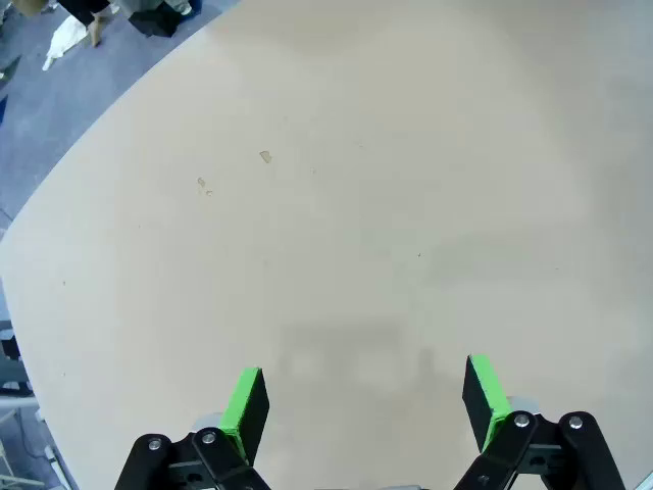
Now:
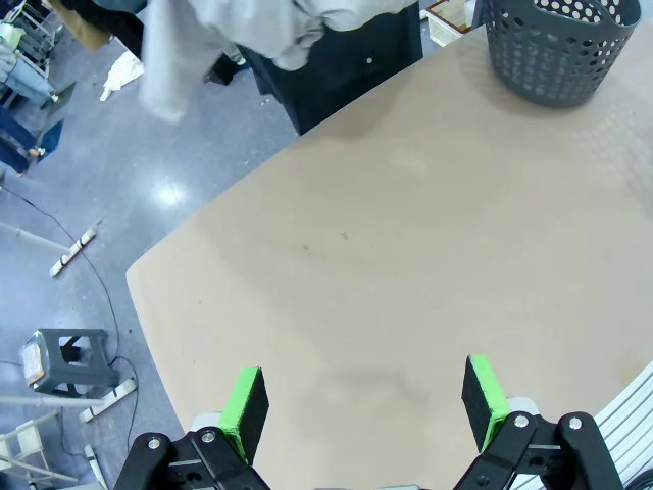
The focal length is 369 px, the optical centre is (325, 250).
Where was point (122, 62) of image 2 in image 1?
[65, 28]
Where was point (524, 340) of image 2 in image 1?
[596, 331]
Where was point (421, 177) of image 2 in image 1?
[397, 55]
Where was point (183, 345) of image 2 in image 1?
[51, 350]
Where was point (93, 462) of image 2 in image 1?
[55, 464]
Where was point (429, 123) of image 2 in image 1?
out of view
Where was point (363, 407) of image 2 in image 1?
[313, 463]
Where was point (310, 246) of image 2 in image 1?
[210, 180]
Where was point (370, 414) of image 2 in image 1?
[327, 475]
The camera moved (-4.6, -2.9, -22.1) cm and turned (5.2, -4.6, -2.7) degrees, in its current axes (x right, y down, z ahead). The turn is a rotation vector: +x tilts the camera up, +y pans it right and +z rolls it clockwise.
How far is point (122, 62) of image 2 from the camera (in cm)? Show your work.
Match in image 1: (65, 28)
Lens distortion: too large to triangulate
Estimated depth: about 229.9 cm
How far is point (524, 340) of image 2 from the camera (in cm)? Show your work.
Match in image 1: (596, 331)
Lens distortion: too large to triangulate
Estimated depth: about 40.2 cm
